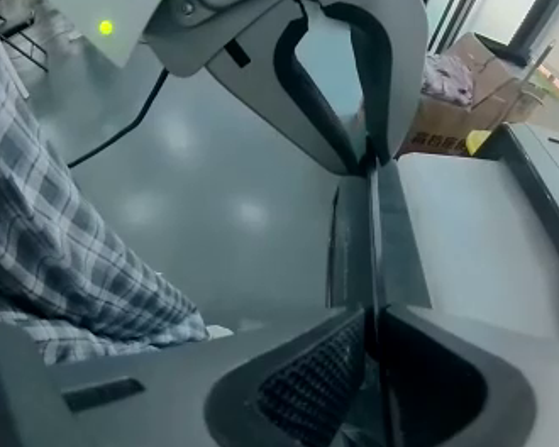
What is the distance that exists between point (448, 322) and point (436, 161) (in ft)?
0.49

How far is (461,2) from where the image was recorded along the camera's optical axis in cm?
127.4

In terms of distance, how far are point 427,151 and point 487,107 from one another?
36.9cm

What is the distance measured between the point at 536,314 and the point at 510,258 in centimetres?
4.3

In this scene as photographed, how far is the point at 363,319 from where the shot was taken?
11.0cm

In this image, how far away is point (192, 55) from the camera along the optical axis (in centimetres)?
10.5

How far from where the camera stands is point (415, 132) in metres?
1.00

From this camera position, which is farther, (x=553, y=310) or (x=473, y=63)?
(x=473, y=63)

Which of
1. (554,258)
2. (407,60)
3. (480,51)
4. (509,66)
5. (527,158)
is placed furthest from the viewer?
(480,51)

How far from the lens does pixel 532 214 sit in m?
0.13

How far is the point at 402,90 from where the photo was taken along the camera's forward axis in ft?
0.34

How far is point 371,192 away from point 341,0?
100 mm

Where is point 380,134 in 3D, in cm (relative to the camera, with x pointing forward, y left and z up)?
(12.5, -5.2, 4.8)

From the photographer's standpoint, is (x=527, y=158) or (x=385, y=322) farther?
(x=527, y=158)

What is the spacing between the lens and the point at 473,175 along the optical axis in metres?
0.17

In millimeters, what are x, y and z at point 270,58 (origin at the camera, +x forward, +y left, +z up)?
(103, 8, 72)

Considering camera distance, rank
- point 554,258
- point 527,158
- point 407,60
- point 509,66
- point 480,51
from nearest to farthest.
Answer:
point 407,60
point 554,258
point 527,158
point 509,66
point 480,51

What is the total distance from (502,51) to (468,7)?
108.2 centimetres

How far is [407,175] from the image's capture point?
0.17 metres

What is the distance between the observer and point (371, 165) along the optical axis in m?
0.14

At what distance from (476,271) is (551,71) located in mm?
1643

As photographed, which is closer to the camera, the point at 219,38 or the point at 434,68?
the point at 219,38

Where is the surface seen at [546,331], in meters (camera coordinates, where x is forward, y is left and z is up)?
(0.100, -0.157, -0.079)
